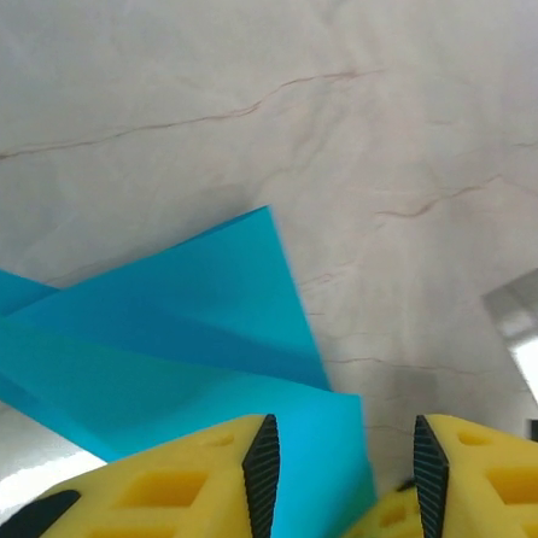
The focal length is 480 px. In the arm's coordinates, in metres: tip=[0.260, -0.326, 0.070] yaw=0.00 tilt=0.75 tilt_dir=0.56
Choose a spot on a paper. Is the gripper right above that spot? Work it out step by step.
Paper: at (133, 399)
Spot straight below the gripper: (232, 374)
Error right in the picture ≈ -0.026 m
Error up in the picture ≈ -0.002 m
Picture right, in the arm's axes = (cos(yaw), sin(yaw)) = (cos(0.00), sin(0.00)) = (1.000, 0.000)
Picture up, in the arm's axes = (-sin(yaw), cos(yaw)) = (0.000, 1.000)
Move = error right · picture right + error up · picture up = -0.026 · (1.000, 0.000) + (-0.002) · (0.000, 1.000) = (-0.026, -0.002) m
Target = tip + move = (0.260, -0.326) + (-0.026, -0.002) = (0.234, -0.328) m
Distance to move = √((-0.026)² + (-0.002)²) = 0.026 m
Lined up (within 0.02 m)? 0.026 ≥ 0.02, so no
